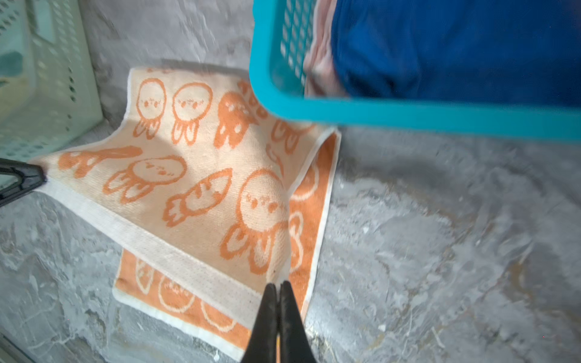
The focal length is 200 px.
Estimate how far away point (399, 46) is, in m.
0.163
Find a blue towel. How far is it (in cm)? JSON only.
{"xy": [467, 50], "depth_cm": 16.1}
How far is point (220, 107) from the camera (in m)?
0.196
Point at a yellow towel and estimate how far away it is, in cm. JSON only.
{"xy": [204, 185], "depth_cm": 17.9}
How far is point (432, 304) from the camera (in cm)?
18.4
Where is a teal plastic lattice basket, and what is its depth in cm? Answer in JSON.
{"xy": [283, 18], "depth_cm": 13.9}
